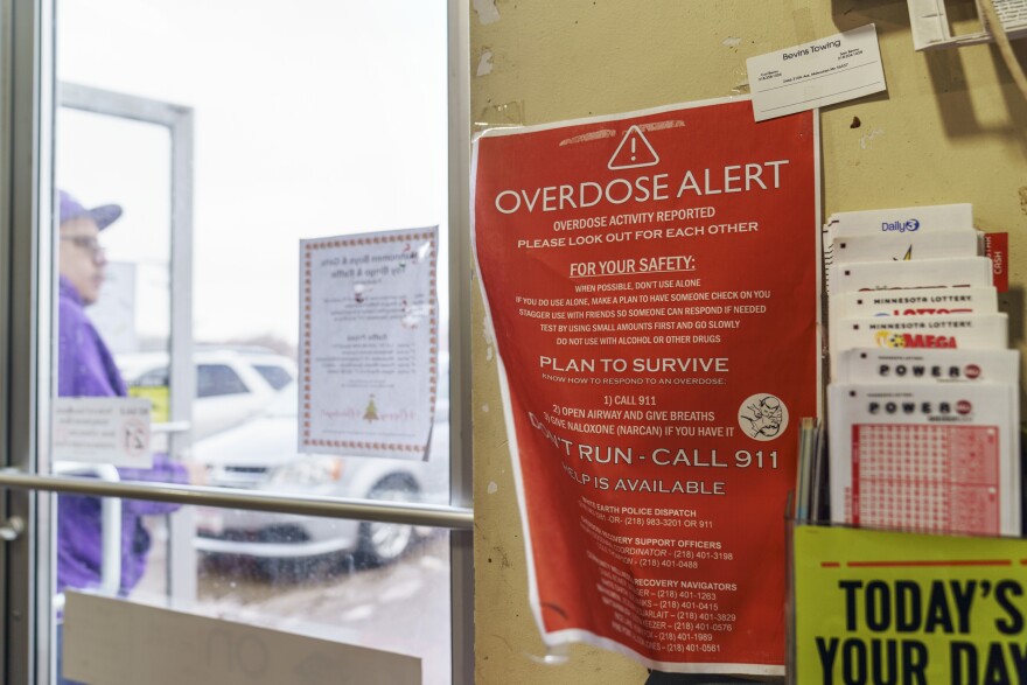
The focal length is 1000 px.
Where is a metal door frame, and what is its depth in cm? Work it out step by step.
Location: (175, 286)
Endpoints: (140, 97), (193, 598)
Size in the image = sqrt((193 - 140)^2 + (598 - 97)^2) = 504 px
Real size ≈ 161.2 cm
Depth = focal length * real size / size in the image = 1000 * 161.2 / 504 = 319.8 cm
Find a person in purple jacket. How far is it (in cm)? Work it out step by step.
Location: (96, 379)
Endpoints: (68, 194), (120, 593)
Size in the image = sqrt((120 - 68)^2 + (593 - 194)^2) = 402 px
Real size ≈ 134.7 cm
Depth = focal length * real size / size in the image = 1000 * 134.7 / 402 = 335.1 cm
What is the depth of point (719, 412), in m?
1.999
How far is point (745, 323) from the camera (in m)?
1.980
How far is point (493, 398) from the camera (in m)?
2.217
